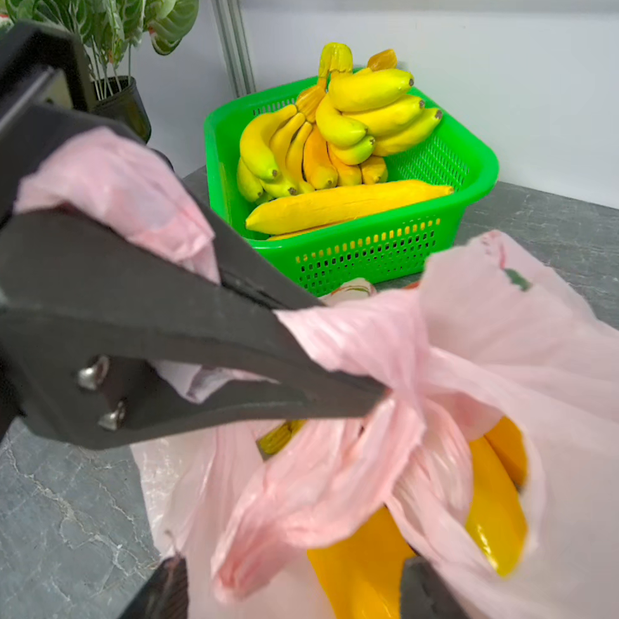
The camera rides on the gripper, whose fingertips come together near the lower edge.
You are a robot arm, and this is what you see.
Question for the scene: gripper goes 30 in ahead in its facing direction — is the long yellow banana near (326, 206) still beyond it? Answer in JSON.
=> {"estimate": false}
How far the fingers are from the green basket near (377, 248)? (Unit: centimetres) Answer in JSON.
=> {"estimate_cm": 33.6}
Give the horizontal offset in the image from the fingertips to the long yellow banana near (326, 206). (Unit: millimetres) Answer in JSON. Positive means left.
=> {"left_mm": -33}
